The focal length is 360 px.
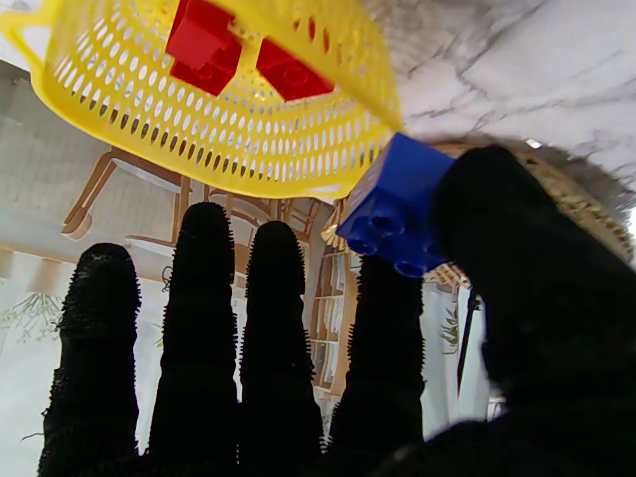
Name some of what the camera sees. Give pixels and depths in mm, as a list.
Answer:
- blue block [393, 205]: 87 mm

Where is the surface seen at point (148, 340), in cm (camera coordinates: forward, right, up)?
(55.4, -27.6, -16.5)

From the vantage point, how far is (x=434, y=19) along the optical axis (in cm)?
18.1

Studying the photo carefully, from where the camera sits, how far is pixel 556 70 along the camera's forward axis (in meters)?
0.202

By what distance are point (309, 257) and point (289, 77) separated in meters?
0.761

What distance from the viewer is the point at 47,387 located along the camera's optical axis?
44.7 centimetres

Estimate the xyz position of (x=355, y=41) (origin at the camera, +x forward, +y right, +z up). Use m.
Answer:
(0.150, 0.014, 0.080)

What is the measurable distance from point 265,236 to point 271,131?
0.157 metres

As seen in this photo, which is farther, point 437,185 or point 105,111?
point 105,111

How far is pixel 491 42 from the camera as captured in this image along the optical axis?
0.622ft

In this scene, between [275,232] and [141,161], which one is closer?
[275,232]

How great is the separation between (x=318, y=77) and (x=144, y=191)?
0.491 metres

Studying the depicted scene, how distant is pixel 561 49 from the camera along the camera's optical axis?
0.188m

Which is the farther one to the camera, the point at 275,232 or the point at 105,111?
the point at 105,111

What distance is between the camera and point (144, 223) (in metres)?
0.576

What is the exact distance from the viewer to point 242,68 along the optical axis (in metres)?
0.225

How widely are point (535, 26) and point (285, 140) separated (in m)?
0.144

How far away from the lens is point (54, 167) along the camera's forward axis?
487 millimetres
